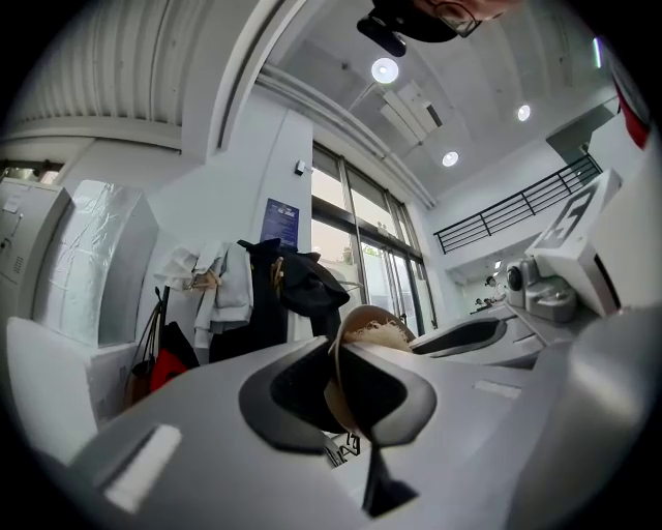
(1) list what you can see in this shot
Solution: Hanging clothes, a dark hat, a wall poster, tall windows, round ceiling lights, a black railing, white and grey equipment, the gripper and part of a person's face with glasses.
(2) How far does the camera sit from the surface at (398, 255) in millimeters? A rough figure will do.
Solution: Approx. 3290 mm.
(3) From the surface at (398, 255), how far is the point at pixel (356, 319) in millimeters? A rough figure will do.
Solution: Approx. 3513 mm.
(4) Give an estimate of the distance between the surface at (256, 137) and the surface at (219, 246). (Unit: millimeters) A rough figure will do.
Solution: Approx. 1678 mm.
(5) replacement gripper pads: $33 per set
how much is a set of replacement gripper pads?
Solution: $33 per set
(6) How far from the camera would you say the point at pixel (356, 319) is in millimeters? A rough figure will do.
Solution: Approx. 130 mm.
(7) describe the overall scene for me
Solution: It's a fisheye view of a bright, white-walled indoor space with a high ceiling and tall dark-framed windows. Clothes hang on the left near a large wrapped white object, and there's a raised level with a railing on the right. The gripper is in the foreground, and part of a person's face shows at the top edge.
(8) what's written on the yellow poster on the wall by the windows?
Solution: The poster by the windows is dark blue, not yellow, and its text is too small to read here.
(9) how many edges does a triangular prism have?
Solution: A triangular prism has 9 edges.
